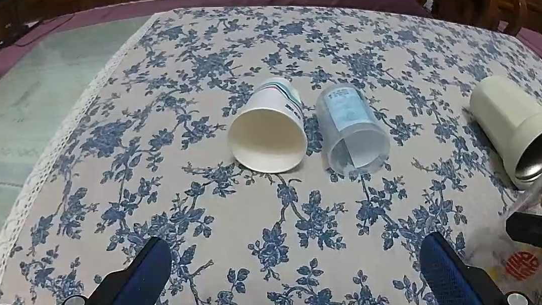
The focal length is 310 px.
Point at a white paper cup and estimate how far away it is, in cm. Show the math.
Location: (267, 138)
Edges: (228, 132), (303, 120)
Apparent span = √((303 - 228)² + (132 - 120)²) = 76 px
Actual span ≈ 6.6 cm
Distance = focal length · actual span / apparent span = 310 · 6.6 / 76 = 26.9 cm
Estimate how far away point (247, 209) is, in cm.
26.0
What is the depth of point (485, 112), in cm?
32.0
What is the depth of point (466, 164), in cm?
31.1
